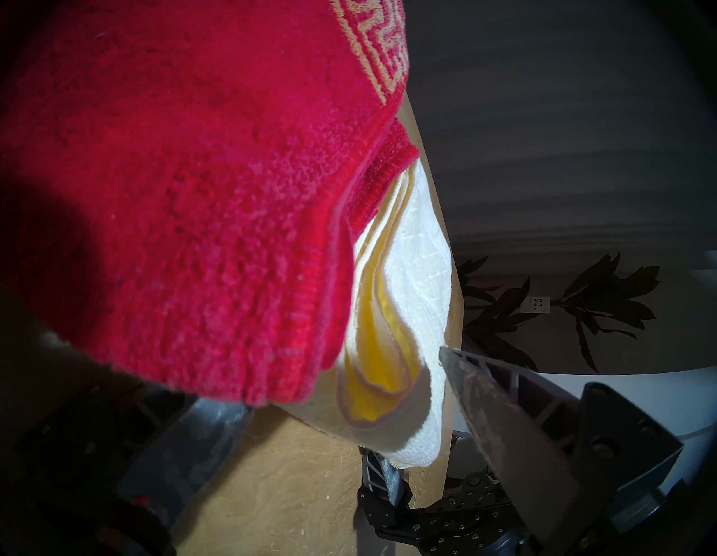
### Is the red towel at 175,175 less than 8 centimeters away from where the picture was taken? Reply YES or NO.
YES

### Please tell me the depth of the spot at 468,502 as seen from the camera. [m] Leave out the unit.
0.178

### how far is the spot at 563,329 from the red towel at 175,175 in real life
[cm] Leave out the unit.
148.9

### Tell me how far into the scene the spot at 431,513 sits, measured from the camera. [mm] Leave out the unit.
177

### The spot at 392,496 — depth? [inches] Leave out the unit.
7.5

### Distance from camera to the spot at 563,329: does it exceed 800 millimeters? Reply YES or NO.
YES

